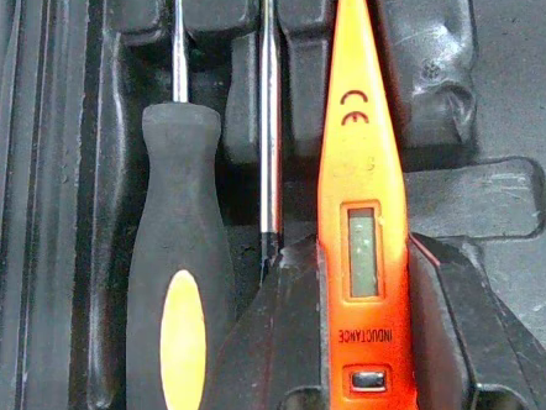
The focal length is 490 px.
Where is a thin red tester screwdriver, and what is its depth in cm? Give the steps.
Pixel: (363, 173)
Opposite edges: (317, 240), (407, 237)
Size in the image = √((407 - 317)² + (240 - 237)²) = 90 px
Real size ≈ 1.7 cm
Depth = focal length × real size / size in the image = 490 × 1.7 / 90 = 9.3 cm
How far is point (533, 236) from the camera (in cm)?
10.6
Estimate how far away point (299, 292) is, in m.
0.078
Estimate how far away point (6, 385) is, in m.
0.088
